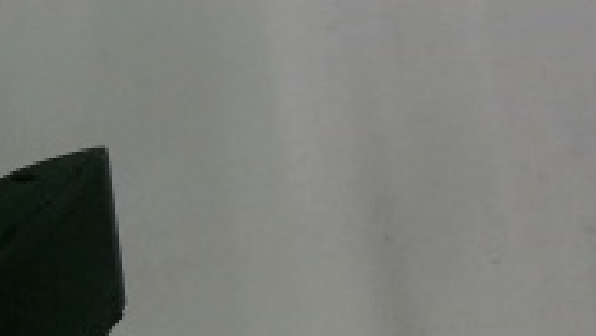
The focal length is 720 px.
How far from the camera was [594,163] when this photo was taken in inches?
7.90

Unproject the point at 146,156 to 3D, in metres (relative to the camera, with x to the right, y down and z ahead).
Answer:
(-0.044, -0.004, 0.218)

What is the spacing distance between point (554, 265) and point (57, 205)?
0.155m

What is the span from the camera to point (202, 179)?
0.705 feet

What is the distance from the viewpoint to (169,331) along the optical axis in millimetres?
212

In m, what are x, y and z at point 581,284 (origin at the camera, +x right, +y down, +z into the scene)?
(0.081, 0.034, 0.198)

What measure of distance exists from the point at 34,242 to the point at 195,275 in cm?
13.6

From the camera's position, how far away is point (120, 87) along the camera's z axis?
221 mm

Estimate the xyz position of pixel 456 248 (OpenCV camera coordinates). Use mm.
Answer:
(46, 23, 204)

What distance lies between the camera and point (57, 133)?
22.2 centimetres

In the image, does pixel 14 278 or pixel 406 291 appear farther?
pixel 406 291

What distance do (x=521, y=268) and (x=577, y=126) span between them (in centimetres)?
4.5

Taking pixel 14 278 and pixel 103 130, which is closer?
pixel 14 278

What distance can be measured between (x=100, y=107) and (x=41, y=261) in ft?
0.482

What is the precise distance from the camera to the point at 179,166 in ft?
0.710

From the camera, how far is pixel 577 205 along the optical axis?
7.88 inches

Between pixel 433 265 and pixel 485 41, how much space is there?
6.8 centimetres

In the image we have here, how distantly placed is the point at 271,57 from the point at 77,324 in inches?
5.44

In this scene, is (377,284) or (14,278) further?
(377,284)

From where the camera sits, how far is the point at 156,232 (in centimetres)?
21.5

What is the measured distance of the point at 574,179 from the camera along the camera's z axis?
201 millimetres
